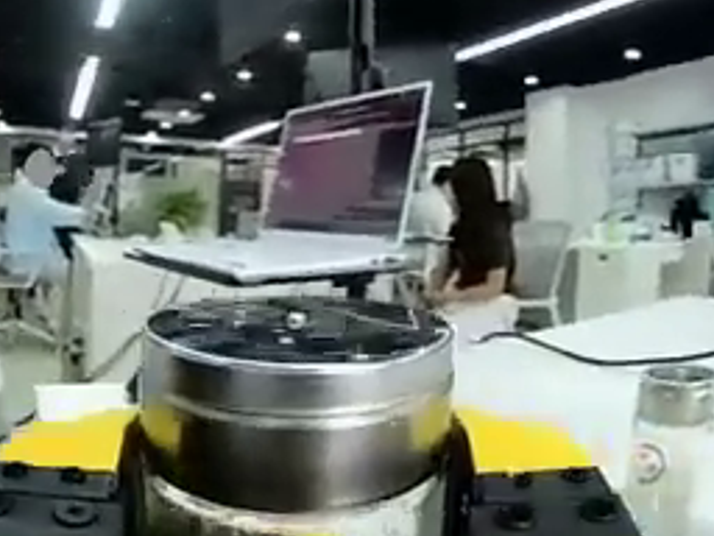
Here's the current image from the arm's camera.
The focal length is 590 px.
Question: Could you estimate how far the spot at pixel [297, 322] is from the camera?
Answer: Relative to the camera, the spot at pixel [297, 322] sits at a depth of 0.11 meters.

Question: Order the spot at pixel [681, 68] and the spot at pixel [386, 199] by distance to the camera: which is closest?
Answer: In this photo, of the spot at pixel [681, 68] and the spot at pixel [386, 199], the one closer to the camera is the spot at pixel [386, 199].

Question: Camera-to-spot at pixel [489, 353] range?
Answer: Along the camera's viewing axis, the spot at pixel [489, 353] is 0.73 meters out.

